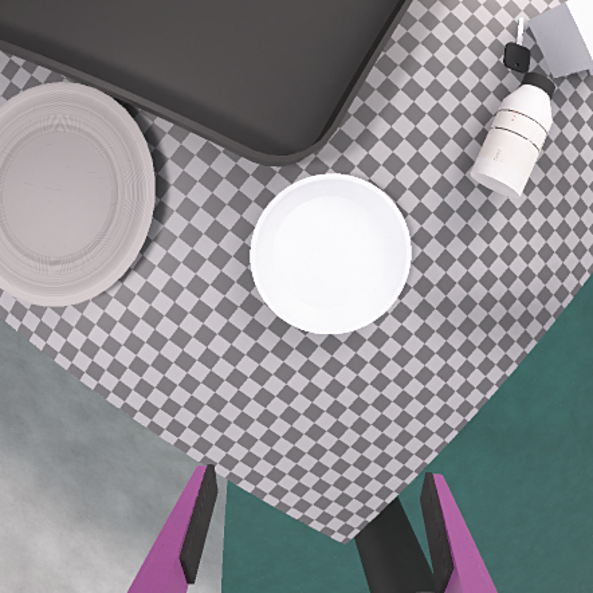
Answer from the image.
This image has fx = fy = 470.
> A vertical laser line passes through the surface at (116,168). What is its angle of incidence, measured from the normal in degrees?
22
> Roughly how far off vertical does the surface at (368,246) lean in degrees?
90
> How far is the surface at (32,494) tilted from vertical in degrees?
0
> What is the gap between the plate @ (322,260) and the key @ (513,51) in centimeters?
17.3
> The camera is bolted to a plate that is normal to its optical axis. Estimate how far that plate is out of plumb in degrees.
76
